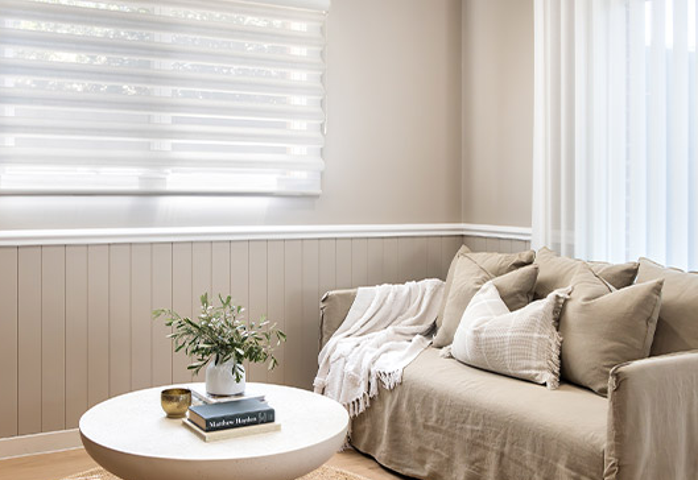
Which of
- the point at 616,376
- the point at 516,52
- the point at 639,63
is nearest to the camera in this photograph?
the point at 616,376

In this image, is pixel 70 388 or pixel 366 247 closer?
pixel 70 388

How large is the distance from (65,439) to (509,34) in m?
2.94

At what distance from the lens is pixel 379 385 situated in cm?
331

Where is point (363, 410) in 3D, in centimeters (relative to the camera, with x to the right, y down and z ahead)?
(6, 73, 339)

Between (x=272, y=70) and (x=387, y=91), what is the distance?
704 mm

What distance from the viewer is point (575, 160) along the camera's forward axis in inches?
148

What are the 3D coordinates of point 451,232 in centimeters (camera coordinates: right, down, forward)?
(57, -4, 451)

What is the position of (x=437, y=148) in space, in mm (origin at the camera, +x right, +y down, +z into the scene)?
(485, -505, 4462)

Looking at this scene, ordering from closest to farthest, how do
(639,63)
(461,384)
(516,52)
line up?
(461,384), (639,63), (516,52)

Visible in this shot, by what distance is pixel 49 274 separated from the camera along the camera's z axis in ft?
11.0

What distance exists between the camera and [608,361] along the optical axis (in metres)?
2.77

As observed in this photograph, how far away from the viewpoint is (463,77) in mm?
4519

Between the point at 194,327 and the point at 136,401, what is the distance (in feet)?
1.25

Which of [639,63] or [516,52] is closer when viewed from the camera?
[639,63]

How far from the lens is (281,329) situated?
13.0ft

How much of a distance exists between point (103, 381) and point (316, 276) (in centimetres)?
117

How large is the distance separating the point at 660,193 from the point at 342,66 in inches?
65.0

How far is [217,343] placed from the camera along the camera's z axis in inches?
99.4

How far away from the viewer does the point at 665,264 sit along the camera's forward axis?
133 inches

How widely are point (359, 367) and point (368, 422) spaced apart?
0.78 feet

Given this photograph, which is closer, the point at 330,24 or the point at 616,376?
the point at 616,376

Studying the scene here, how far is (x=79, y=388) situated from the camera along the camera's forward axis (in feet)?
11.3
